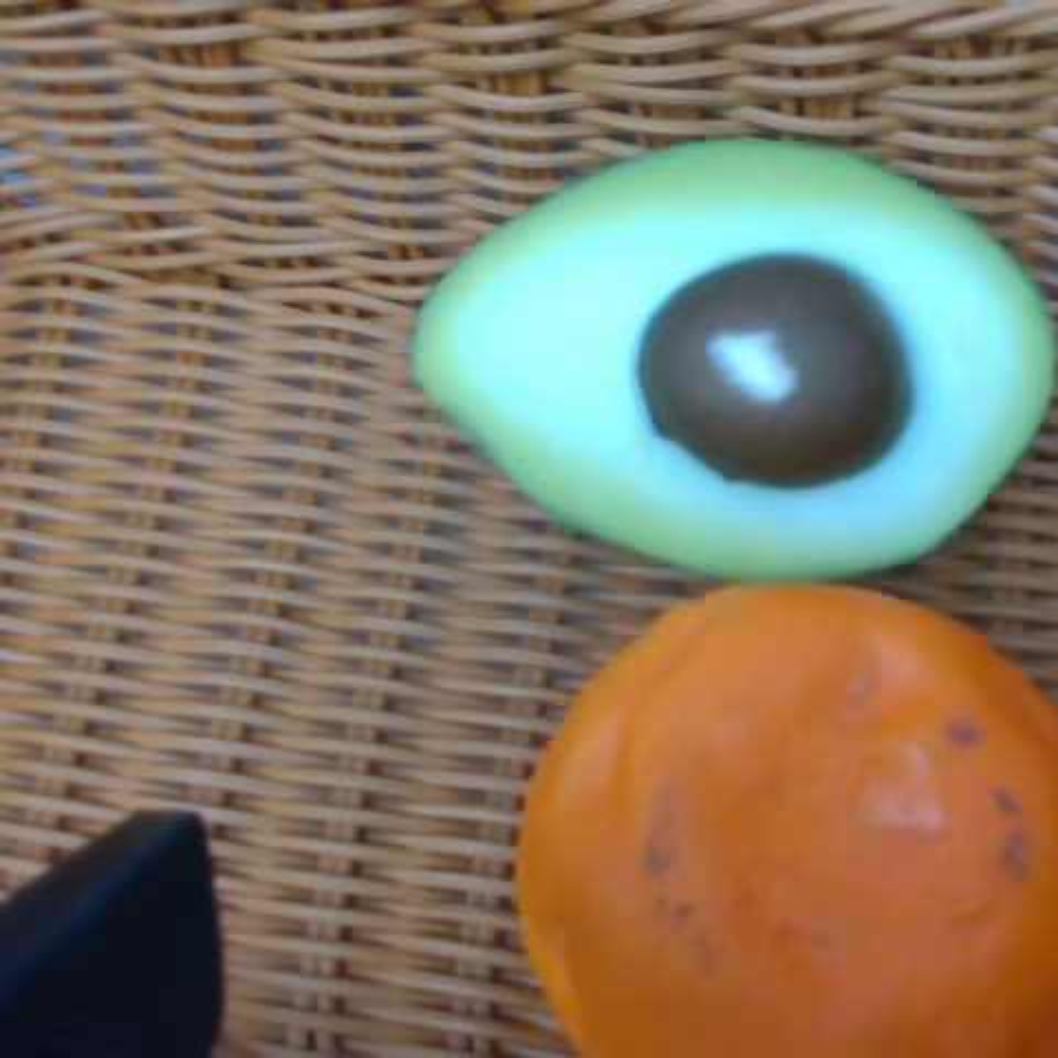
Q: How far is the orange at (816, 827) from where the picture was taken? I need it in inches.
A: 6.0 inches
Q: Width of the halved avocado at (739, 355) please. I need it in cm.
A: 7.5 centimeters
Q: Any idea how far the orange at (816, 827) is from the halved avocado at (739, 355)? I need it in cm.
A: 6.3 centimeters
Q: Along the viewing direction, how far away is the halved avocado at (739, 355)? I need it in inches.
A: 7.0 inches
